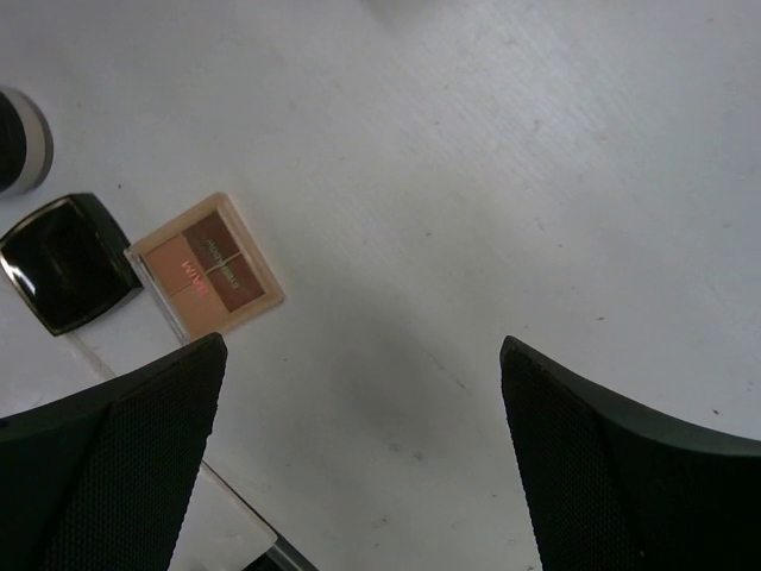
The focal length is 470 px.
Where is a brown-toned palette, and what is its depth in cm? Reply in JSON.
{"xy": [207, 267], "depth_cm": 26.3}
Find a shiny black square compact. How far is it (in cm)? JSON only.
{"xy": [62, 258], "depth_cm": 25.9}
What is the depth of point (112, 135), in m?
0.259
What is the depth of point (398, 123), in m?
0.241
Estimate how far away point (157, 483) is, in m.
0.104
